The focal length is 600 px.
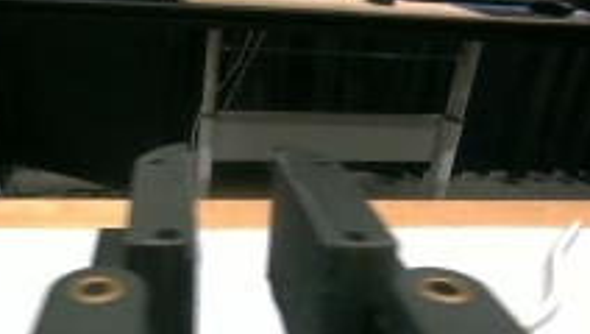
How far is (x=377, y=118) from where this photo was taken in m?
1.910

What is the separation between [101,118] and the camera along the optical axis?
5.757 ft

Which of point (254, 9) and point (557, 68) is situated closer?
point (254, 9)

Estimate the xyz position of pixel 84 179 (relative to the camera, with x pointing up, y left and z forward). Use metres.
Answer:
(-0.036, 0.663, 1.834)

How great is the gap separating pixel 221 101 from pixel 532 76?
3.585ft

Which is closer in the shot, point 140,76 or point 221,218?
point 221,218

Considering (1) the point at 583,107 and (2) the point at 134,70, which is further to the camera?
(1) the point at 583,107

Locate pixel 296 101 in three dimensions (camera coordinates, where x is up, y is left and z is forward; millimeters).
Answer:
(223, 4, 2143)

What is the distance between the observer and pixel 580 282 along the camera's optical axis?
46.0 cm

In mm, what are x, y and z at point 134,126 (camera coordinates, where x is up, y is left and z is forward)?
(122, 478, 1767)

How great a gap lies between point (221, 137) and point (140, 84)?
285 mm

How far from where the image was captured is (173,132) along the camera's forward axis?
178.9 cm

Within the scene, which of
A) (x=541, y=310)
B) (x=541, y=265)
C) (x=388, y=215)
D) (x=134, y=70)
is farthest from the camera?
(x=134, y=70)

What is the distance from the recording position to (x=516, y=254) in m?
0.484

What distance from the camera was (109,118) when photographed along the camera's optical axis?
69.12 inches

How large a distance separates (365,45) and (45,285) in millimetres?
1891

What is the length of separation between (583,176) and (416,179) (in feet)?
2.437

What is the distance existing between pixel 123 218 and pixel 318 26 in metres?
0.710

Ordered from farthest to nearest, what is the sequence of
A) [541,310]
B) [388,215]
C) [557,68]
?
[557,68] > [388,215] > [541,310]

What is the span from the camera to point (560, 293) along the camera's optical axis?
0.434 metres

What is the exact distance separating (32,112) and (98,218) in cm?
142.9

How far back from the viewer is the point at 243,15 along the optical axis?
1.086 metres

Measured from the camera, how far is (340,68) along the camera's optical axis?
2.138 m
